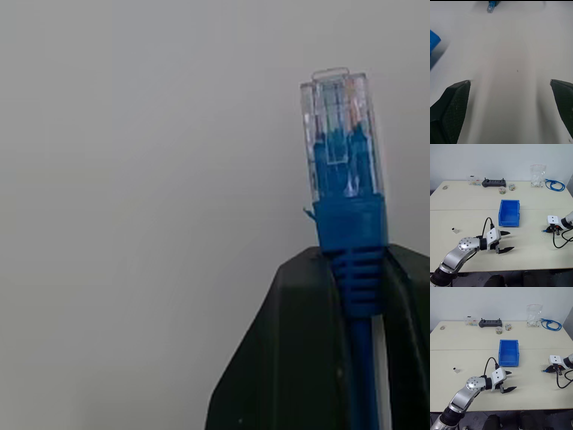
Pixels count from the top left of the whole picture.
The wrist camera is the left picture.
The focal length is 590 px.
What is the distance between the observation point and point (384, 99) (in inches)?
4.02

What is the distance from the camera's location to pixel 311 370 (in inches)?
2.57

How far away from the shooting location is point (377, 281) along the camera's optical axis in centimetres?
8.8

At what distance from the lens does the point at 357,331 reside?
0.293 ft

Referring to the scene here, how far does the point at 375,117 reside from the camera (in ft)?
0.335

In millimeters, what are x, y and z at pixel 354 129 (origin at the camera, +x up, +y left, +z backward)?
(14, -23, -94)

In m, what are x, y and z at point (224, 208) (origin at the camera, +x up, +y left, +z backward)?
(0.001, -0.002, -0.106)

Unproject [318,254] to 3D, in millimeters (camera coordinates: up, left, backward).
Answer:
(-6, -16, -89)

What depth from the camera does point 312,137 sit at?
9.7cm

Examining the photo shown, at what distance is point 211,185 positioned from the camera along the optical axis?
106mm

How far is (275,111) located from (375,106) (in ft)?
0.059

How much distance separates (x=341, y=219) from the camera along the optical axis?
0.090 meters

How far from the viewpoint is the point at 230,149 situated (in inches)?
4.13
